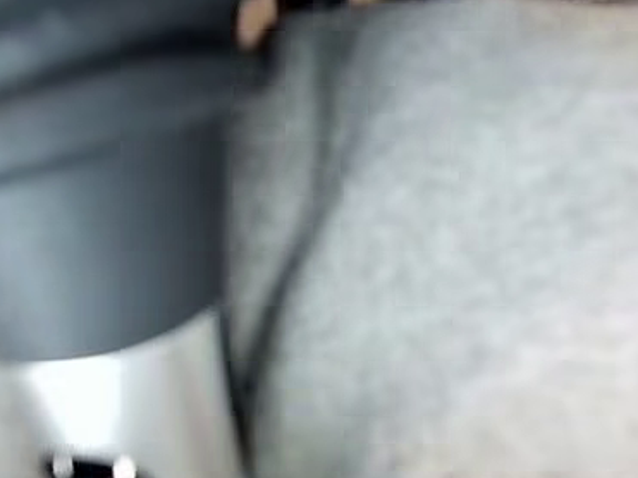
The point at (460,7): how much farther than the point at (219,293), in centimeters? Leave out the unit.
2.0
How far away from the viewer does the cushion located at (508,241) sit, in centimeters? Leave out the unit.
7.0
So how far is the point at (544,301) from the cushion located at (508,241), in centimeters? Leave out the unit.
0.8
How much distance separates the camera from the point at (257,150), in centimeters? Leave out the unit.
7.3
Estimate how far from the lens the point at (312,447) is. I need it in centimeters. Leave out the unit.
6.5
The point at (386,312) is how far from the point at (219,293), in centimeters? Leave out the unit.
2.1
